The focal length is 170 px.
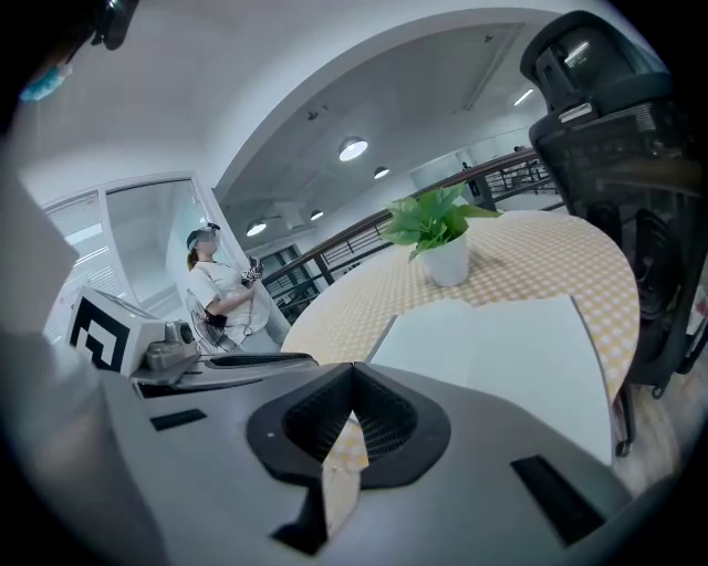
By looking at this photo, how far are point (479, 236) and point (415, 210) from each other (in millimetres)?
330

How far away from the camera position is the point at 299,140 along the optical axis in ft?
8.54

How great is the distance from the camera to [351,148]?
2.13 m

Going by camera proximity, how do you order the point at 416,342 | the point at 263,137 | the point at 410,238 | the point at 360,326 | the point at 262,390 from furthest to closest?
the point at 263,137 > the point at 360,326 > the point at 410,238 > the point at 416,342 > the point at 262,390

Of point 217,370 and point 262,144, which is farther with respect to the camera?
point 262,144

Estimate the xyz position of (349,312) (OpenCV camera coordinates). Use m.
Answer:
(-0.009, 0.087, 0.461)

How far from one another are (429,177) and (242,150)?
516.1 centimetres

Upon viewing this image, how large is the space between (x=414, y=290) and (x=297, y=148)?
3.83m

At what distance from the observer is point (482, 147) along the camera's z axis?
11.183 feet

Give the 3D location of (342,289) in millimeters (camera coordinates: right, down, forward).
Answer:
(-42, 32, 697)

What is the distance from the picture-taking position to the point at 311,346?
389mm

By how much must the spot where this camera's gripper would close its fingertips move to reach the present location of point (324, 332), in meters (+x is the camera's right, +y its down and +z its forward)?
(-0.066, 0.081, 0.319)

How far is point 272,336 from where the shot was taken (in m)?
1.58

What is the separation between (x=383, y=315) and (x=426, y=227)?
0.20m

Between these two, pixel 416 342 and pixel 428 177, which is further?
pixel 428 177

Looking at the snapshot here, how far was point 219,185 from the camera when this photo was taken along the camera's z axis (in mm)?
1335

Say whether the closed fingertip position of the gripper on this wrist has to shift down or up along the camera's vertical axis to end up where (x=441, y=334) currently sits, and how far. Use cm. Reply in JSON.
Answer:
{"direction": "down", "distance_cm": 2.6}

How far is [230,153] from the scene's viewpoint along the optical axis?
112.0 centimetres

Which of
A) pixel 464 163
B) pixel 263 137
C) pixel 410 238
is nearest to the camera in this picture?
pixel 410 238

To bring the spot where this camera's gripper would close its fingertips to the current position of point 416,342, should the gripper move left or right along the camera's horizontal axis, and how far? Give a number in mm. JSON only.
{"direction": "right", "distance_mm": 105}

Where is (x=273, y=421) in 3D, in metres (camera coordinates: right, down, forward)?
(-0.028, 0.049, 0.045)

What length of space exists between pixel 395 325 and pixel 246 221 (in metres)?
4.70

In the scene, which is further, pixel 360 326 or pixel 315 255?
pixel 315 255

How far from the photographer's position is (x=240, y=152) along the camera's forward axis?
3.630ft

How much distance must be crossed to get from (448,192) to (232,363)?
0.37 metres

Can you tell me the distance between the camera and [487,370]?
13.4cm

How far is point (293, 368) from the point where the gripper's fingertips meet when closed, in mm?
40
